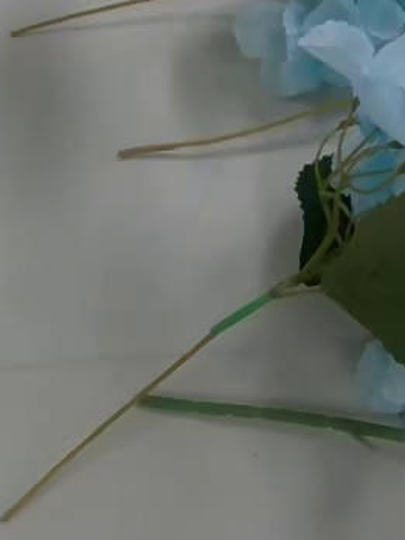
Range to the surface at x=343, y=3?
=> Roughly 32 centimetres.
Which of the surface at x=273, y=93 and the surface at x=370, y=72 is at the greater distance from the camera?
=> The surface at x=273, y=93.
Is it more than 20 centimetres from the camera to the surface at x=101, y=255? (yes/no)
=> Yes.
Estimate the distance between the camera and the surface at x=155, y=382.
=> Roughly 31 centimetres.
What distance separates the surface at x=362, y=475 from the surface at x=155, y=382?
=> Roughly 11 centimetres.
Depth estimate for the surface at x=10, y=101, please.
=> Roughly 42 centimetres.
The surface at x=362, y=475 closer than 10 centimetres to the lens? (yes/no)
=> No.
